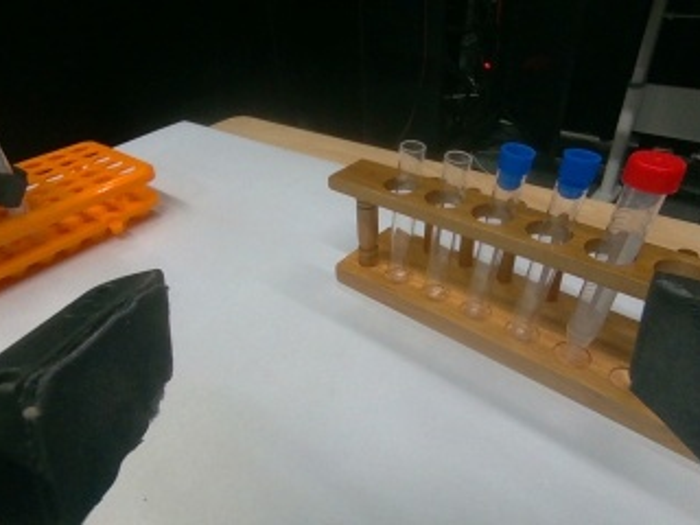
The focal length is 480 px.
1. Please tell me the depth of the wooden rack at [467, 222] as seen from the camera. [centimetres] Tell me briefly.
The wooden rack at [467, 222] lies at roughly 25.1 centimetres from the camera.
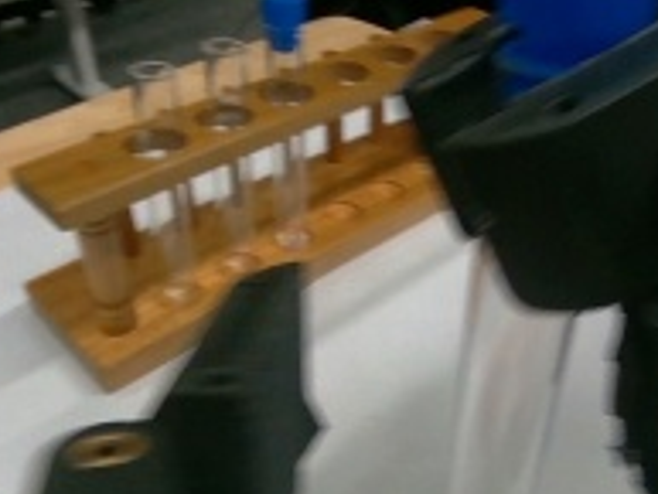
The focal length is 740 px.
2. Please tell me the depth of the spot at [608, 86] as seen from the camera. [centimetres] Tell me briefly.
The spot at [608, 86] lies at roughly 7.0 centimetres from the camera.
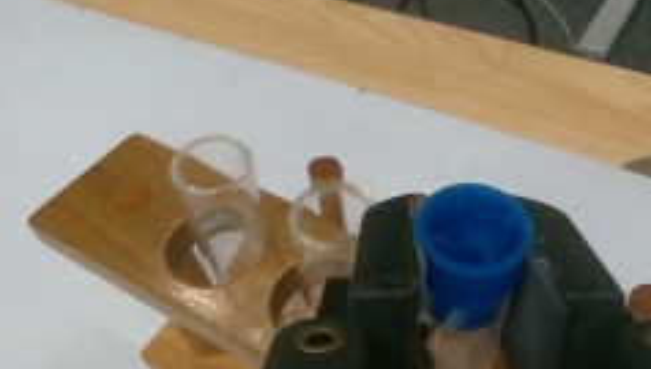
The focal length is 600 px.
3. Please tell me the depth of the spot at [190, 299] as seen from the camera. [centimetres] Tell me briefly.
The spot at [190, 299] lies at roughly 12.6 centimetres from the camera.
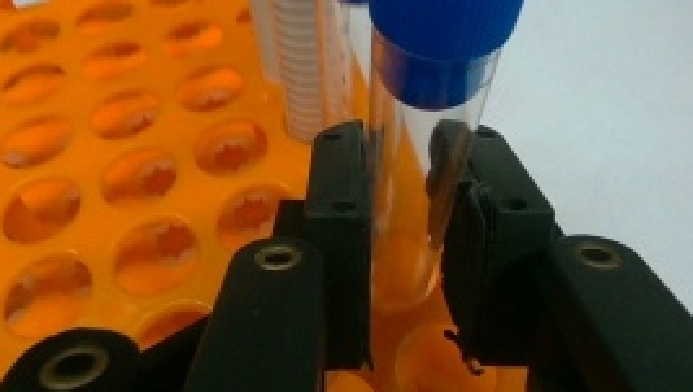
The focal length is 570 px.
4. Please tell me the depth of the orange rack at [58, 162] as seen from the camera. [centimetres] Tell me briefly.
The orange rack at [58, 162] lies at roughly 13.7 centimetres from the camera.
